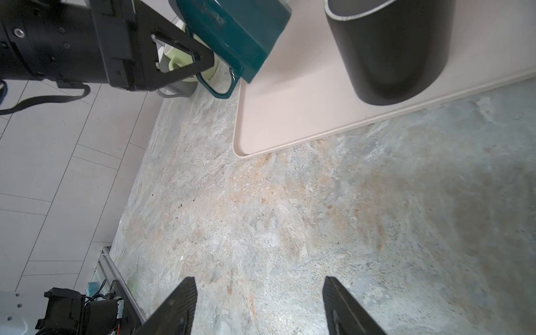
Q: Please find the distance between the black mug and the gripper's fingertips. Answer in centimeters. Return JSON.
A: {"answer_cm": 18}
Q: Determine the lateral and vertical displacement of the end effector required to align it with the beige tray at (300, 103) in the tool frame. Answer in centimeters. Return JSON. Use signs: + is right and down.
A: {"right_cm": 6, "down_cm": -6}
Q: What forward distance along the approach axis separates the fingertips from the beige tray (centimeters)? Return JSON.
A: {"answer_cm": 23}
